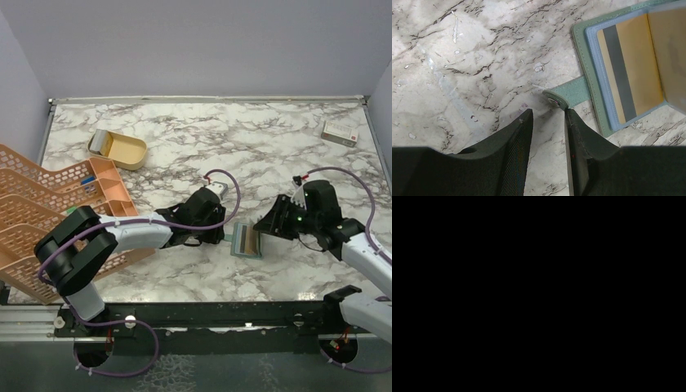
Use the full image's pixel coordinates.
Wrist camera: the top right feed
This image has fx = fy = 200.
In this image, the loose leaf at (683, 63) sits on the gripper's right.
